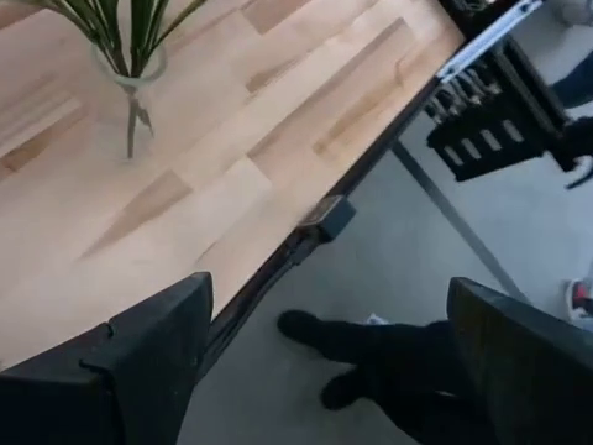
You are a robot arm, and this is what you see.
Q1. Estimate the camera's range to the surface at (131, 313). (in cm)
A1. Its depth is about 7.9 cm.

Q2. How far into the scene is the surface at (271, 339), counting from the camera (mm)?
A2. 1281 mm, roughly.

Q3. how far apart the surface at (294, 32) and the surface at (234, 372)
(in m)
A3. My estimate is 1.010 m.

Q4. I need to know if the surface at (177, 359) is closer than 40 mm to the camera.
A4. no

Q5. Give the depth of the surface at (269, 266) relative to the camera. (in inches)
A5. About 16.8 in.

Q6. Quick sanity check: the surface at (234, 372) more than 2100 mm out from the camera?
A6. no

